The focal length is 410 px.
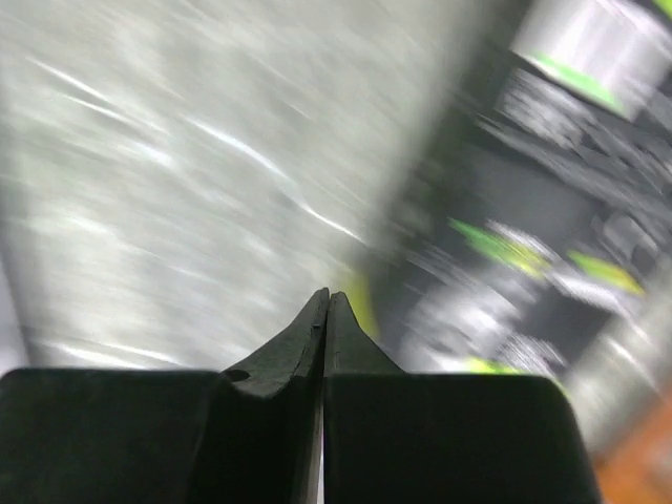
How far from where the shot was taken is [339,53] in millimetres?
162

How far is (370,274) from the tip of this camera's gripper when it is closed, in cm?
6.4

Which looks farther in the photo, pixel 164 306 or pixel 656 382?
pixel 656 382

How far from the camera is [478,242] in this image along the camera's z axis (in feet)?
0.50

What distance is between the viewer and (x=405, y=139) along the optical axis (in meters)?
0.18

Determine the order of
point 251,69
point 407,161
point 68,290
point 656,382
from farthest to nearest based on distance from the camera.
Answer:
point 656,382
point 68,290
point 407,161
point 251,69

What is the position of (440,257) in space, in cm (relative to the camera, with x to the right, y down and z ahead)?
(3.8, 0.3, 16.2)

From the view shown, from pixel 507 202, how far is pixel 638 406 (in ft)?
0.74

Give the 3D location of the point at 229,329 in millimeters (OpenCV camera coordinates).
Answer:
(-62, 43, 221)

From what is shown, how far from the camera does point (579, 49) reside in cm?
11.7

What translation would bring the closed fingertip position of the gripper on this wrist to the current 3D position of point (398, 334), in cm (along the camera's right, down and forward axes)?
(2.9, 1.8, 3.0)

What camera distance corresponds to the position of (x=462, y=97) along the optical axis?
0.566 ft

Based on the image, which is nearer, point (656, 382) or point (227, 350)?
point (227, 350)

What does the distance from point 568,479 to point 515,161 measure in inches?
4.88

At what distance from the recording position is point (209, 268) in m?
0.20

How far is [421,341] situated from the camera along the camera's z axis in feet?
0.57

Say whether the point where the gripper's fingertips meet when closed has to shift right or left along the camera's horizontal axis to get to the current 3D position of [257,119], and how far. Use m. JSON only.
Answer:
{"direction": "left", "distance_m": 0.031}

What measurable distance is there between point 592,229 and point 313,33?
0.13 metres

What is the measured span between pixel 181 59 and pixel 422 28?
0.311 ft

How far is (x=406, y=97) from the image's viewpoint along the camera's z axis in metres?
0.17

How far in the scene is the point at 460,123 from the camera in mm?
177

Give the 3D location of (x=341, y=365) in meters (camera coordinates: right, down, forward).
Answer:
(0.000, 0.023, 0.082)

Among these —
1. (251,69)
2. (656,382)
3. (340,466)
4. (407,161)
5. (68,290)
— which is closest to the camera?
(340,466)

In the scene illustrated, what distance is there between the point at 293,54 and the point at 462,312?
4.77 inches

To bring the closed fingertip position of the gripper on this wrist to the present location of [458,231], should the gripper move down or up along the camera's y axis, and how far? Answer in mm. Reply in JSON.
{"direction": "up", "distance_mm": 25}

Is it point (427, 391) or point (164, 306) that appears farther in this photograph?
point (164, 306)

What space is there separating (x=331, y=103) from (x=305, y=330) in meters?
0.10
